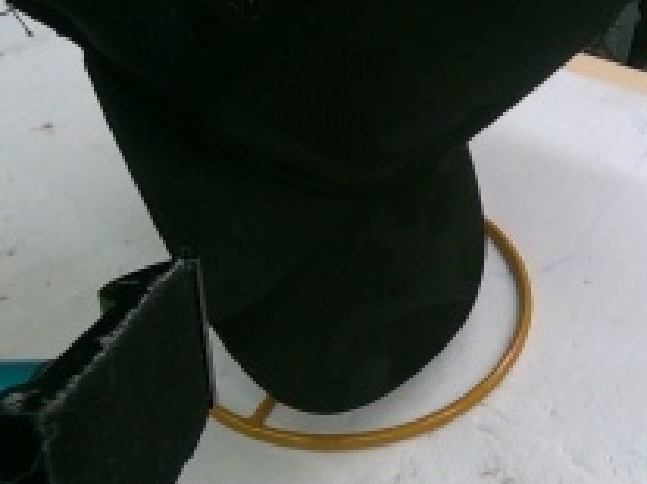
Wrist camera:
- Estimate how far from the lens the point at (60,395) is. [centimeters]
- 6.6 cm.
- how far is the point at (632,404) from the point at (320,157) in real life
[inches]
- 6.0 in.
